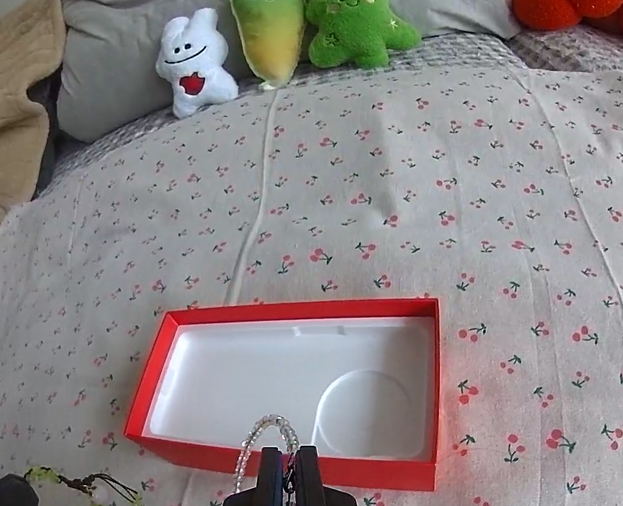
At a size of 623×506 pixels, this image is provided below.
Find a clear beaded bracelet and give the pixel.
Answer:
(252,442)

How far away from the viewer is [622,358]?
19.9 cm

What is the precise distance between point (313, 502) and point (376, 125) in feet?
1.216

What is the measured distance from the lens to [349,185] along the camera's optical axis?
37.3 cm

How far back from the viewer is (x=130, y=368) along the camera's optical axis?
1.001 ft

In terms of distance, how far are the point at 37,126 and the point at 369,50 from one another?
0.681 metres

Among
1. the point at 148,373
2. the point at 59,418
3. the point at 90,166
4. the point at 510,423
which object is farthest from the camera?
the point at 90,166

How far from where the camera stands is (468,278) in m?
0.268

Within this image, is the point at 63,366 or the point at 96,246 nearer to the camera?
the point at 63,366

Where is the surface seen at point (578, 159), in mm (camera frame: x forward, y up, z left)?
(320, 105, -249)

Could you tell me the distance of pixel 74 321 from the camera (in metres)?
0.383

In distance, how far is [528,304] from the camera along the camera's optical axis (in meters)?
0.245

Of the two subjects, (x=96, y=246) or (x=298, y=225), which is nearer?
(x=298, y=225)

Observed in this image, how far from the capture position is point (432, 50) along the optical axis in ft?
1.885

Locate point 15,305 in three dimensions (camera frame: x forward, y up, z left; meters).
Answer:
(0.498, -0.051, 0.451)

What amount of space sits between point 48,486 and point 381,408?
0.284 metres

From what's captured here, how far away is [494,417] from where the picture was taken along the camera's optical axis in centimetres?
20.5

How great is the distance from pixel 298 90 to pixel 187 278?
0.926ft
